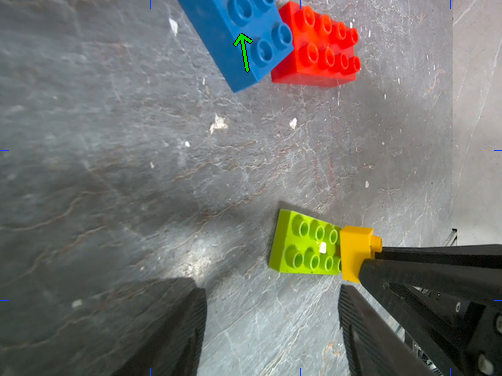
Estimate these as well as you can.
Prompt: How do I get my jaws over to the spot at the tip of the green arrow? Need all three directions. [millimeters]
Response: 12 to the left / 96 up / 40 forward

